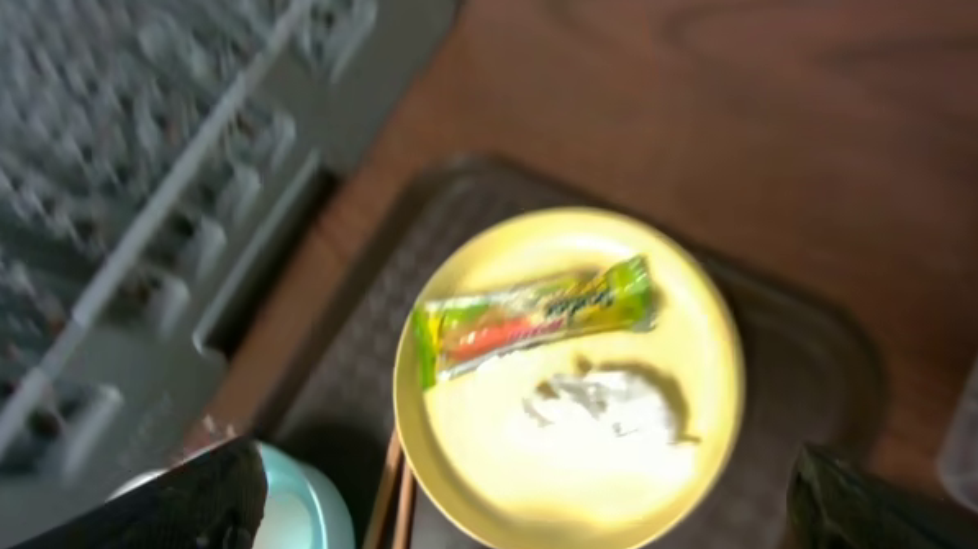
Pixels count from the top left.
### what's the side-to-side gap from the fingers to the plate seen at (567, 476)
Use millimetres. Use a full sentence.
To be in line with the plate seen at (567, 476), the fingertips should slide 25 mm right.

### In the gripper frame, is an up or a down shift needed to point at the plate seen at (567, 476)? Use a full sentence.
To aim directly at the plate seen at (567, 476), the end effector must shift, in its own frame, down.

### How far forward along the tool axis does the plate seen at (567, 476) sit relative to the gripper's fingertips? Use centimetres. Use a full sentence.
The approach depth from the fingertips to the plate seen at (567, 476) is about 14.3 cm.

